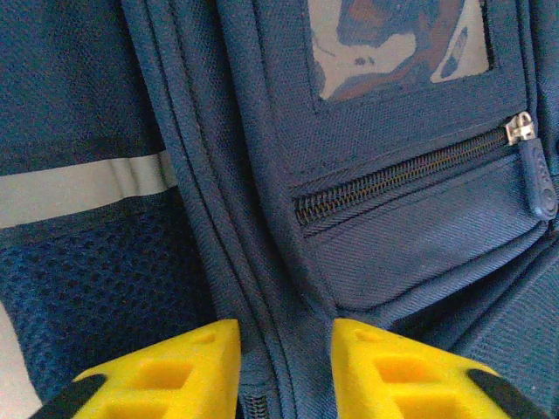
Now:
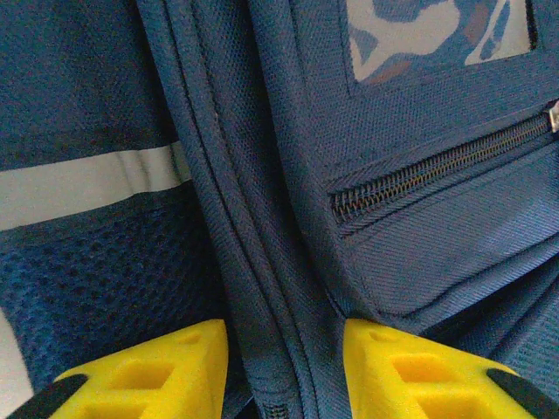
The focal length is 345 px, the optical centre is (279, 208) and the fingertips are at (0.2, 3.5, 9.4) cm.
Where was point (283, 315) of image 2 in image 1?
[260, 310]
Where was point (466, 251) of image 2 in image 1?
[428, 253]
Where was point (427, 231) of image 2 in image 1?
[389, 234]
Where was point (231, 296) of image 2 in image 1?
[214, 292]
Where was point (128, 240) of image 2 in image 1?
[118, 239]
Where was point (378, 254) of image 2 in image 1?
[340, 253]
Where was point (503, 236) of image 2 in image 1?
[464, 239]
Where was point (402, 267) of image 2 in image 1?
[363, 266]
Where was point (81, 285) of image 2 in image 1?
[74, 279]
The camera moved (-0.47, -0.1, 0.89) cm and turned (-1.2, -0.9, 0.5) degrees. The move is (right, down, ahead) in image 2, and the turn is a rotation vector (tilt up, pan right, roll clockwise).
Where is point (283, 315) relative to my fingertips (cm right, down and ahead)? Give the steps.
Match in image 1: (260, 310)
Lens distortion: small
Corrected for the turn = (260, 310) rotated by (1.2, 0.9, -0.5) degrees = (266, 302)
Shift in x = 266 - 283 = -17 px
Pixels from centre = 266 - 279 = -13 px
Depth = (focal length × move right - pixels from centre × move ahead) / shift = (345 × (-0.47) - (-13) × 0.89) / (-17) = (-162.15 - (-11.57)) / (-17) = -150.58 / (-17) = 8.9 cm
Right of the camera = (x - centre x) × depth / focal length = (283 - 279) × 8.9 / 345 = 0.1 cm
Down from the camera = (y - centre y) × depth / focal length = (315 - 208) × 8.9 / 345 = 2.8 cm
Offset = (right, down, depth) - fingertips = (0.1, 2.8, 8.9) - (0.2, 3.5, 9.4) = (-0.1, -0.7, -0.5) cm
Between the fingers? yes
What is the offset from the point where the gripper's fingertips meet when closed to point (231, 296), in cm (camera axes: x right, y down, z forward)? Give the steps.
Match in image 1: (214, 292)
Lens distortion: small
Corrected for the turn = (214, 292) rotated by (1.2, 0.9, -0.5) degrees = (221, 285)
Shift in y = 285 - 296 = -11 px
Pixels from centre = 285 - 208 = 77 px
Depth = (focal length × move down - pixels from centre × move ahead) / shift = (345 × (-0.1) - 77 × 0.89) / (-11) = (-34.5 - 68.53) / (-11) = -103.03 / (-11) = 9.4 cm
Right of the camera = (x - centre x) × depth / focal length = (231 - 279) × 9.4 / 345 = -1.3 cm
Down from the camera = (y - centre y) × depth / focal length = (296 - 208) × 9.4 / 345 = 2.4 cm
Offset = (right, down, depth) - fingertips = (-1.3, 2.4, 9.4) - (0.2, 3.5, 9.4) = (-1.5, -1.1, 0.0) cm
Between the fingers? maybe
